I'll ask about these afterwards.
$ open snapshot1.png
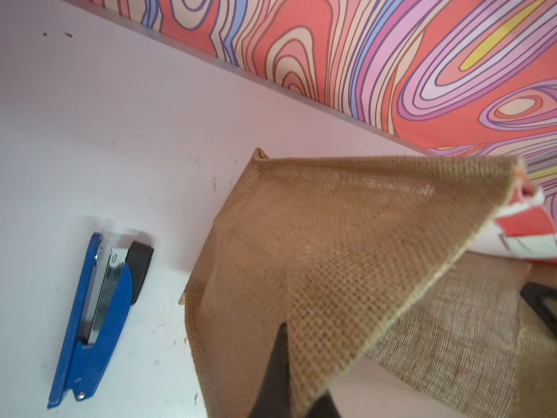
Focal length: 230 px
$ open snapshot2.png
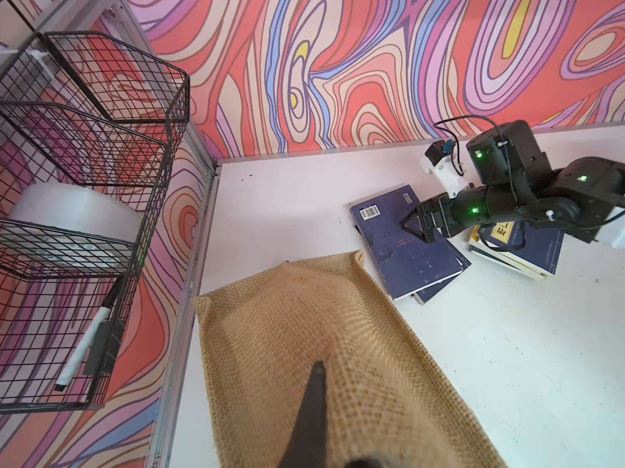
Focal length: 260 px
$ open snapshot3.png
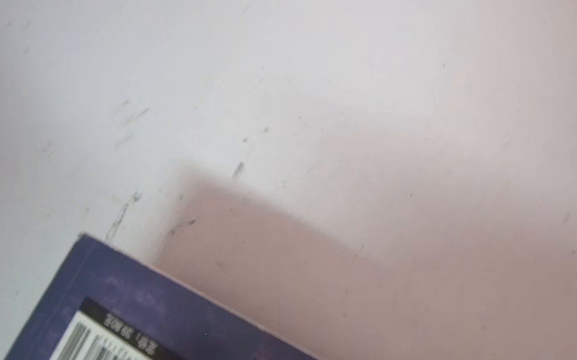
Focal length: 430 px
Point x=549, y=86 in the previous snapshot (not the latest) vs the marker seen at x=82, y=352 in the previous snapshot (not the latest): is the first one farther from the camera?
Yep
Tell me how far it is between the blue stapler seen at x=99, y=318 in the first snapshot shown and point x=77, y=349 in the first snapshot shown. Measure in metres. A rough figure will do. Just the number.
0.03
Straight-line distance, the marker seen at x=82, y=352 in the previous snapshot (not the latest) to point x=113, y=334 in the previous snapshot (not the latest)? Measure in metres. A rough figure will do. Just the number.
0.03
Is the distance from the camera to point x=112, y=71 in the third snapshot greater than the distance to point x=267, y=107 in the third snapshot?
Yep
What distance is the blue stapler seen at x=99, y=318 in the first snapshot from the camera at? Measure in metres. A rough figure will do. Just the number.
0.26
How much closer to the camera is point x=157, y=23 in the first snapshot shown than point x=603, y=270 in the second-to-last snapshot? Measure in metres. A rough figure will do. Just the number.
0.09
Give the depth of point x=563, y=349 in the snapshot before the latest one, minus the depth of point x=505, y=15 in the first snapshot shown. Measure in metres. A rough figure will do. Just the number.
0.09
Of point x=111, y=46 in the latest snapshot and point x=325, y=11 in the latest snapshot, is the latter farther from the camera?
Nope
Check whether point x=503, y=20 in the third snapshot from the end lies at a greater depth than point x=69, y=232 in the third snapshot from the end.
Yep
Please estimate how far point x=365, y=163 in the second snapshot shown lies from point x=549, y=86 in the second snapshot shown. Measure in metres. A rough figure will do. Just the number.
0.47
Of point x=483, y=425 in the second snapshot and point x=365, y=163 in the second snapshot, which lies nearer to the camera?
point x=483, y=425 in the second snapshot
